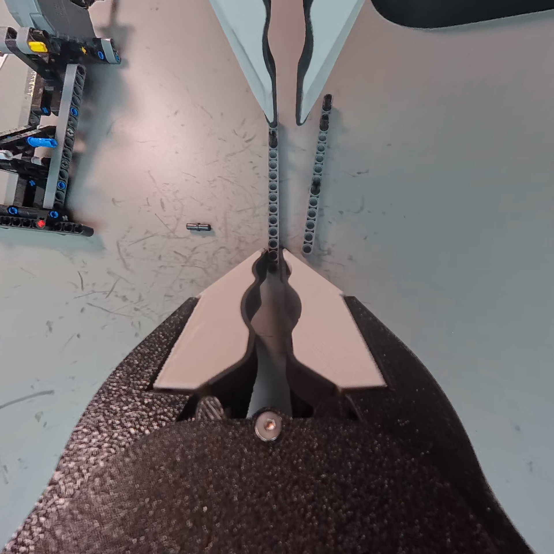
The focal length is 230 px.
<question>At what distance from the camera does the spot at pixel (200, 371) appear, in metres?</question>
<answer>0.067 metres.</answer>
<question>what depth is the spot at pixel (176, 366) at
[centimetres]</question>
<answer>6.9 centimetres.</answer>
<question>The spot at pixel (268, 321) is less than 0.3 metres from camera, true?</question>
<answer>Yes.</answer>
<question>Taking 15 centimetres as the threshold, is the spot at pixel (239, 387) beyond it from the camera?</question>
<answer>No.</answer>
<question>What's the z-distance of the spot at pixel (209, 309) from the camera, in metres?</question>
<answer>0.090 metres.</answer>
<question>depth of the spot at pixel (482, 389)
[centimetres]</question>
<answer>13.0 centimetres.</answer>
